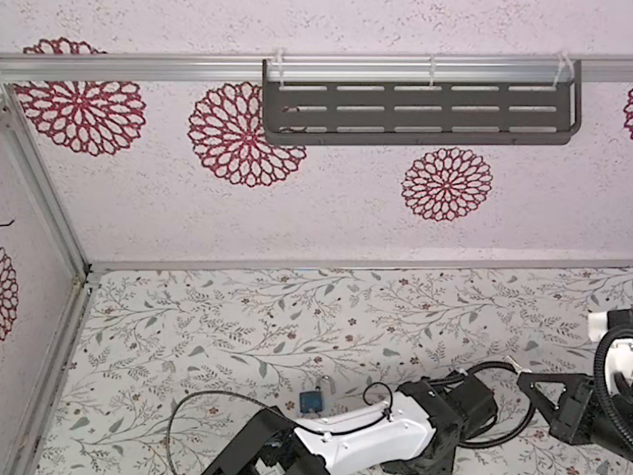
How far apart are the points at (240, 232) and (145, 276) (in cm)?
20.6
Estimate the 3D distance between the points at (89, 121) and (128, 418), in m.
0.505
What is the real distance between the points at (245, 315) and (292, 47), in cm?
47.8
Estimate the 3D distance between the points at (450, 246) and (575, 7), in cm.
49.1
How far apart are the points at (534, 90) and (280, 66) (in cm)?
41.4
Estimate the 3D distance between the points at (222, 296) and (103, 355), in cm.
24.1
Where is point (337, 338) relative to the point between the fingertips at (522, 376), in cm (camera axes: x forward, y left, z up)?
41.2, 22.0, 3.5
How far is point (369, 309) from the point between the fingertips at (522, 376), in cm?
49.1
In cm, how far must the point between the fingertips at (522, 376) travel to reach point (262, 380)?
49.7
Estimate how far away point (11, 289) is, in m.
1.040
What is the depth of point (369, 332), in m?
1.137
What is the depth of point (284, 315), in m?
1.160
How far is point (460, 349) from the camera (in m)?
1.108
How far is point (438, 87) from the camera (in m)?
0.952
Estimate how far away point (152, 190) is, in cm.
113.7
